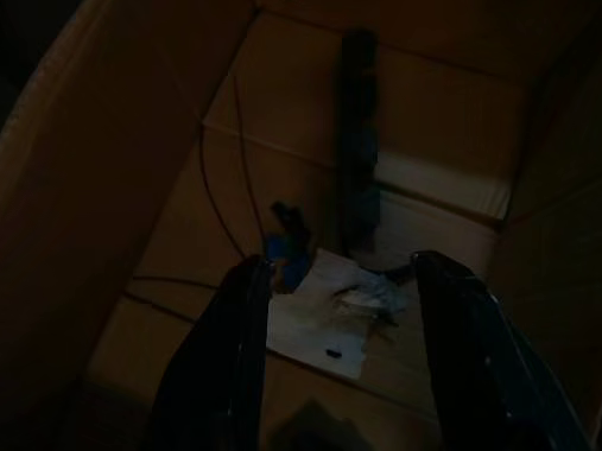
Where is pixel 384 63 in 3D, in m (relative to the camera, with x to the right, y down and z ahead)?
(0.067, -0.130, 0.384)

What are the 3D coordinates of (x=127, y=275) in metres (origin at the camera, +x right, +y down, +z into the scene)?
(-0.124, 0.036, 0.350)

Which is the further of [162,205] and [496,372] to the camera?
[162,205]

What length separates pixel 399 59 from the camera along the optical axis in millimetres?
384

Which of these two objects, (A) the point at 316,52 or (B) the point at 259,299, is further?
(A) the point at 316,52

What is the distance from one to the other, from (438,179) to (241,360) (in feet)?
0.991

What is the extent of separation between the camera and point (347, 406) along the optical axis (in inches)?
12.45

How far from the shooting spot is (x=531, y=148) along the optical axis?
336 mm

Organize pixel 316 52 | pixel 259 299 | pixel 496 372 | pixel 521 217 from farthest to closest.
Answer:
pixel 316 52 → pixel 521 217 → pixel 259 299 → pixel 496 372

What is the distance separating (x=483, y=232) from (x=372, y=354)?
0.381 ft

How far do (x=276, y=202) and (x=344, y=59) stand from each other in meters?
0.125

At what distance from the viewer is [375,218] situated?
0.332m

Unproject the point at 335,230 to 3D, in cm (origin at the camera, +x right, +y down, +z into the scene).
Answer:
(2.5, 0.4, 35.1)

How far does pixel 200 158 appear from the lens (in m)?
0.380

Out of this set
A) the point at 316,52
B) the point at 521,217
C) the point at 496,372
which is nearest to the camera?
the point at 496,372

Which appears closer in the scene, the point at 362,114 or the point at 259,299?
the point at 259,299

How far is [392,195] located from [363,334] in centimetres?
10.2

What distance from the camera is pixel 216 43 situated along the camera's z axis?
369 millimetres

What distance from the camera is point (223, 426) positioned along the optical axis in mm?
66

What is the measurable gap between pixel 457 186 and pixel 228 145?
0.177 m

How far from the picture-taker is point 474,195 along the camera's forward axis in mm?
346

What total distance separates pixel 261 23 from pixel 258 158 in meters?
0.126

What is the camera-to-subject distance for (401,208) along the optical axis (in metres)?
0.350
